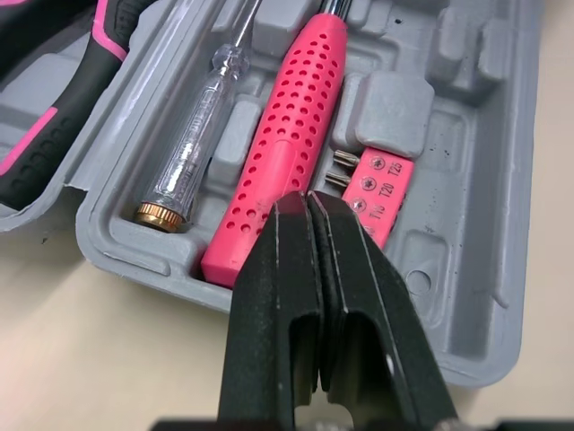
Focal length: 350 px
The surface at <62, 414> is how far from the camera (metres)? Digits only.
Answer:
0.10
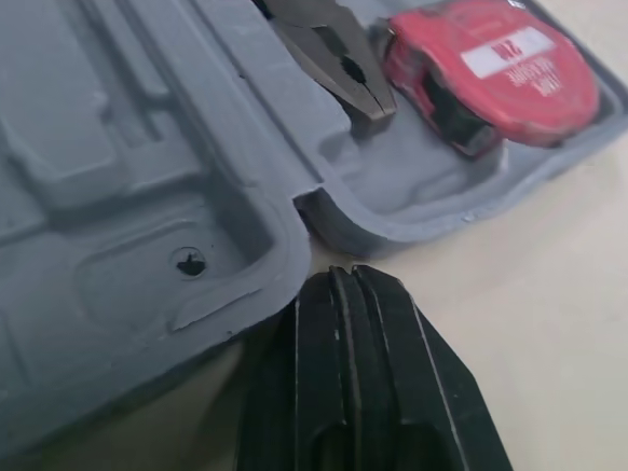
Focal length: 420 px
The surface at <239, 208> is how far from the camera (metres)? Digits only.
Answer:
0.08
